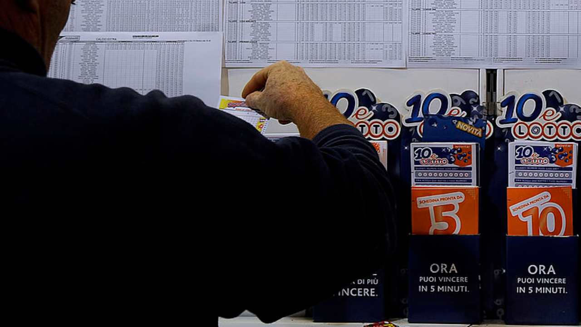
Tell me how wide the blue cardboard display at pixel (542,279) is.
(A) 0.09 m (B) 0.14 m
(A)
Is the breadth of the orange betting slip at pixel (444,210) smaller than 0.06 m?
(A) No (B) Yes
(A)
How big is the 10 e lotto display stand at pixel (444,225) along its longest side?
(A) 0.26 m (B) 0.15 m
(A)
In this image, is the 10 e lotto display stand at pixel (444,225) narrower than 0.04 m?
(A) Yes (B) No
(B)
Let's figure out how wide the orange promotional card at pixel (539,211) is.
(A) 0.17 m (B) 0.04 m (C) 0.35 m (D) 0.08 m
(D)
